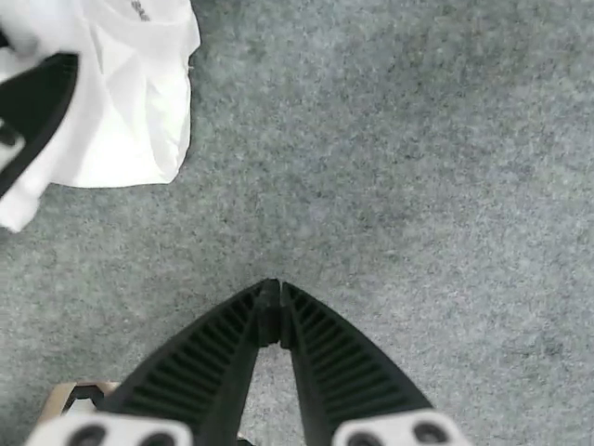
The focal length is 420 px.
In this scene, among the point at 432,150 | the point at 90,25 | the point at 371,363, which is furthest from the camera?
the point at 432,150

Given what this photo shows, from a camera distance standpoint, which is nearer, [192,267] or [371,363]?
[371,363]

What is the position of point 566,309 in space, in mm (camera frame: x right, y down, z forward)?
(176, 58, 273)

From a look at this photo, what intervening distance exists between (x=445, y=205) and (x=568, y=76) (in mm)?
95

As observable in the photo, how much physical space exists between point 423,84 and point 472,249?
0.338 feet

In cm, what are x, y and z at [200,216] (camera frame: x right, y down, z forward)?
(-5.3, -0.2, 23.9)

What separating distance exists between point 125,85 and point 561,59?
229 millimetres

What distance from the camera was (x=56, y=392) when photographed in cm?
26.6

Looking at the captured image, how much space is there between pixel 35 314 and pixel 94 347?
0.127ft

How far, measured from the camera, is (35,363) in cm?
26.0

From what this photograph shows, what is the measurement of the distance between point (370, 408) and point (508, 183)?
206 mm

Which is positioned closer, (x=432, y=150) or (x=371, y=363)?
(x=371, y=363)

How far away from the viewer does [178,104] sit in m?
0.215

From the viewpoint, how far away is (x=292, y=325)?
0.114 metres

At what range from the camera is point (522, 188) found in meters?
0.247

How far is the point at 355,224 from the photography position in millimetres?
247

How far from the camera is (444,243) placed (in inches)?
9.99

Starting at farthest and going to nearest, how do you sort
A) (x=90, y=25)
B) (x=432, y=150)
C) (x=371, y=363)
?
1. (x=432, y=150)
2. (x=90, y=25)
3. (x=371, y=363)

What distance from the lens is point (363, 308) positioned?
263mm

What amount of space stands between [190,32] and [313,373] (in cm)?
17.5

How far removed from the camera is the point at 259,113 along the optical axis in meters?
0.225

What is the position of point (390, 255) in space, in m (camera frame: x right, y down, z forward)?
(0.058, 0.022, 0.254)

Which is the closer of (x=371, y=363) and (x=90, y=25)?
(x=371, y=363)
